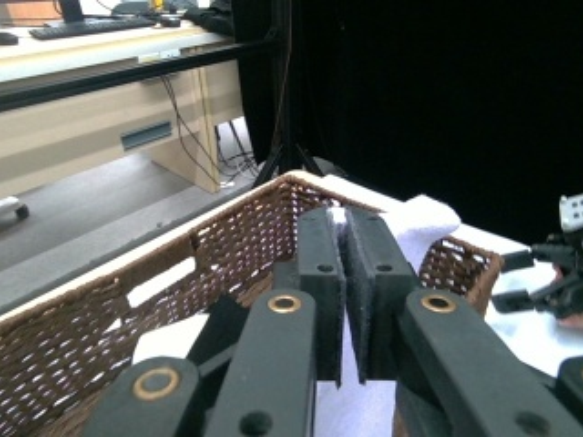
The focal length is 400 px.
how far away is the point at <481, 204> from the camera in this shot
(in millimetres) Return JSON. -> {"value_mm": 1213}
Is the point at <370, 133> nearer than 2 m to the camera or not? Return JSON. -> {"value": true}
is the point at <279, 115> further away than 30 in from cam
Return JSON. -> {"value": true}
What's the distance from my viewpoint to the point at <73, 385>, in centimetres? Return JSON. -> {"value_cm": 35.8}
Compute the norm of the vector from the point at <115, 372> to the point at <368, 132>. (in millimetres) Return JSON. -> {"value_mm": 1260}
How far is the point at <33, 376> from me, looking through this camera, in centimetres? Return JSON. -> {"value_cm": 32.9}
